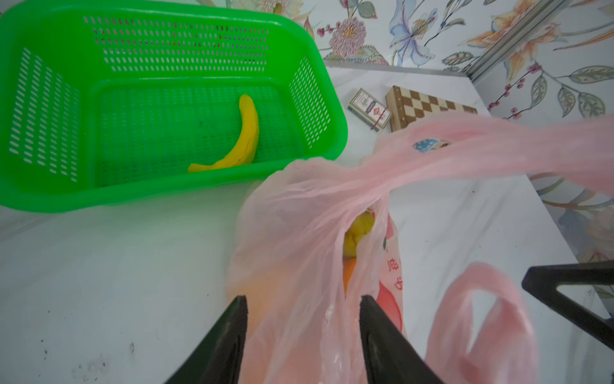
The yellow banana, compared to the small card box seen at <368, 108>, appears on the left side in the image.
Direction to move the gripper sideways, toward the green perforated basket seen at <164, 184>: left.
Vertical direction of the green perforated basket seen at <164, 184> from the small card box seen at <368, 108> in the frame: down
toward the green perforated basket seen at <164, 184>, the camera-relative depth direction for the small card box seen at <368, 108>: closer
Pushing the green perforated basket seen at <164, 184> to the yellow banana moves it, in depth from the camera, farther
